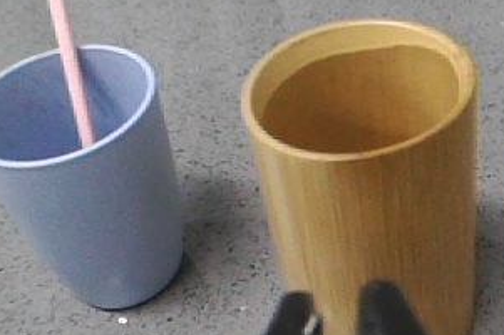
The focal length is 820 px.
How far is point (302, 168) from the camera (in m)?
0.259
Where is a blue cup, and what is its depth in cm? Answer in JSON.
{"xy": [97, 208], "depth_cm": 32.6}
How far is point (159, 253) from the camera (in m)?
0.369
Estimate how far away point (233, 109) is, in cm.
49.1
